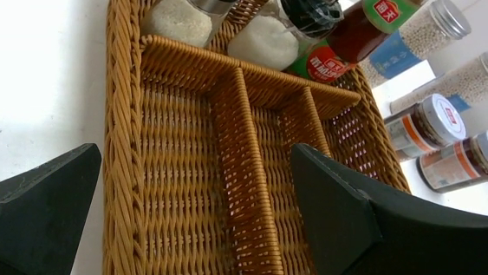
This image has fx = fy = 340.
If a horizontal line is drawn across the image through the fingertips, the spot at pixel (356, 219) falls below it.
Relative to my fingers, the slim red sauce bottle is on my right.
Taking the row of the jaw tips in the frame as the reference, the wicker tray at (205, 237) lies below it.
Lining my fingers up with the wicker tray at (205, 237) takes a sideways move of 0.6 centimeters right.
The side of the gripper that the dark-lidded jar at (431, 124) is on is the right.
